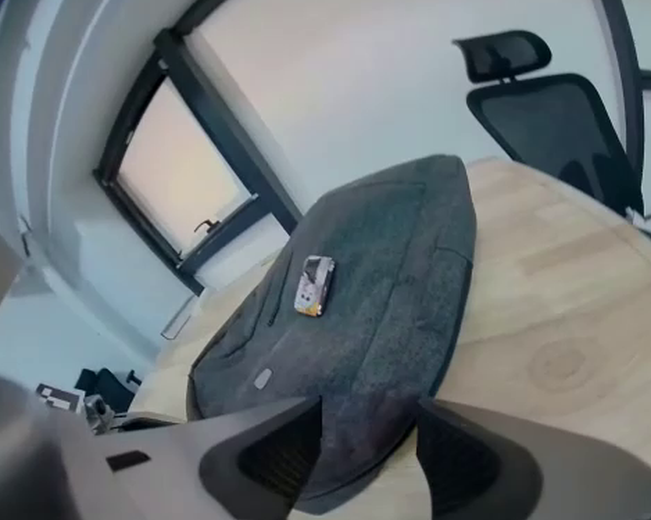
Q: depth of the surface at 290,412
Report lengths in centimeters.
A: It's roughly 6.8 cm from the lens.
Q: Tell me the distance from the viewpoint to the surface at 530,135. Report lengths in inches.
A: About 13.3 in from the camera.
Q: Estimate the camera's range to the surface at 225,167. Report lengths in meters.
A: Roughly 0.921 m.
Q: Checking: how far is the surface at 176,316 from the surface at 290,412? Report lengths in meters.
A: Around 1.010 m.
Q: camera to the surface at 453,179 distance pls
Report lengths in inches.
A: I'd estimate 8.0 in.
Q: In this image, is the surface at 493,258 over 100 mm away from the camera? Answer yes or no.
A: yes
